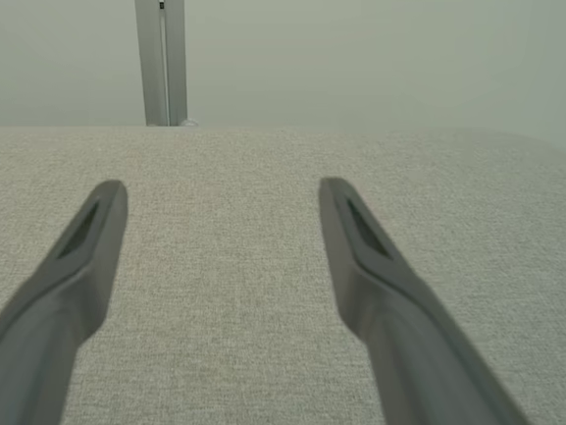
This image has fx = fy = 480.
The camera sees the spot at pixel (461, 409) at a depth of 2.7 in.
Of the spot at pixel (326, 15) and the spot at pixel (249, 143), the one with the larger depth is the spot at pixel (326, 15).
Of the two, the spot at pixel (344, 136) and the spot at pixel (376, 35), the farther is the spot at pixel (376, 35).
